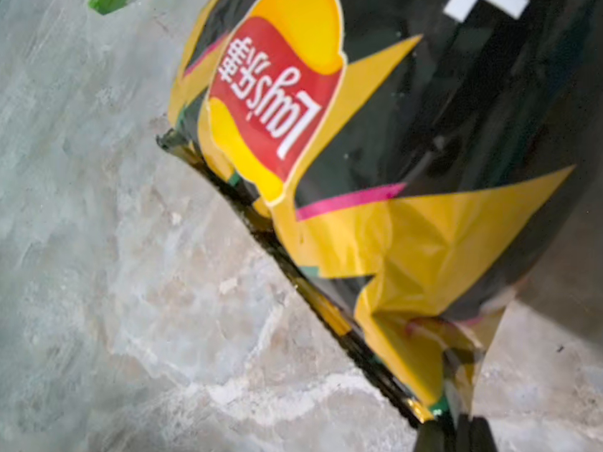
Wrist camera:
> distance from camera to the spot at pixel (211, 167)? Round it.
14 cm
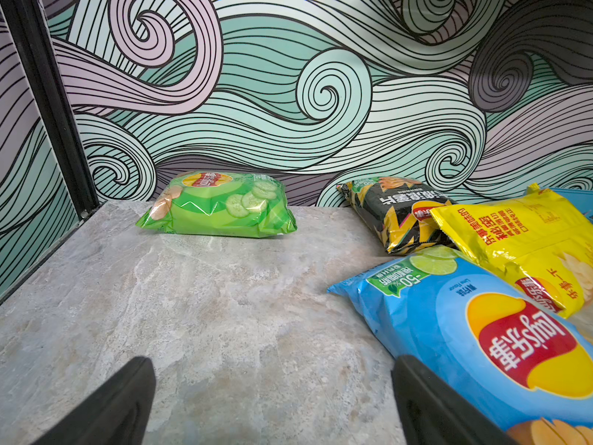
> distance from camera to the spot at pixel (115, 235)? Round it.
34 cm
